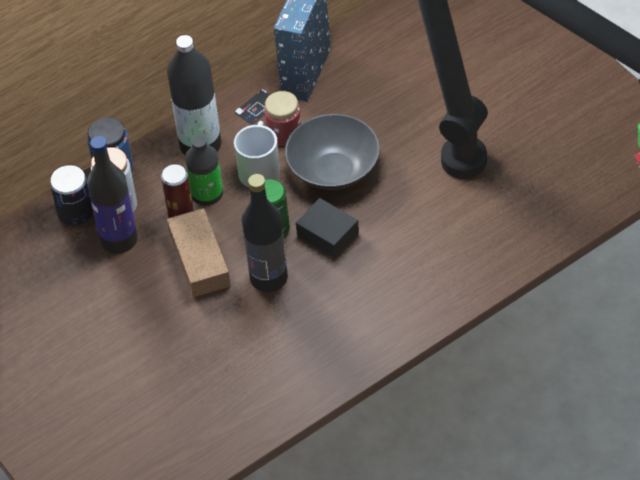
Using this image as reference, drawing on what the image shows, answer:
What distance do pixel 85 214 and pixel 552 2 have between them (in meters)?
1.071

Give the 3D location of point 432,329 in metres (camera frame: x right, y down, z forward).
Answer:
(0.217, 0.173, 4.273)

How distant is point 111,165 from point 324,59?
2.124 ft

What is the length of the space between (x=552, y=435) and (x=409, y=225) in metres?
0.796

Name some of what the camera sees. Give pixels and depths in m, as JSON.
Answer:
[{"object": "bottle", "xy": [203, 172], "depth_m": 4.411}, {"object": "can", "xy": [71, 195], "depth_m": 4.400}]

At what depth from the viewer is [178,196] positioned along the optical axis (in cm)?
439.1

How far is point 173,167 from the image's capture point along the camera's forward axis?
438.6cm

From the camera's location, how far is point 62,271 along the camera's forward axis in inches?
173.70

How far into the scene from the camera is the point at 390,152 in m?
4.552

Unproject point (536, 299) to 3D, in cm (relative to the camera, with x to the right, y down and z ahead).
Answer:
(51.0, 14.0, 521.0)

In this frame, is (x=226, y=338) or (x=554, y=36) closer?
(x=226, y=338)

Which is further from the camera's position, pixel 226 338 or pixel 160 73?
pixel 160 73

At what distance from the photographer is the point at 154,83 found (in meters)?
5.089

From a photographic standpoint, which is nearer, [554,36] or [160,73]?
[554,36]

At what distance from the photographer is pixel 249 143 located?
14.836 feet

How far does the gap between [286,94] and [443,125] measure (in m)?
0.348

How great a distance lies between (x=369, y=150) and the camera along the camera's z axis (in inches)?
177.86

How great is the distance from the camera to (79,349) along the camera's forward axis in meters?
4.292
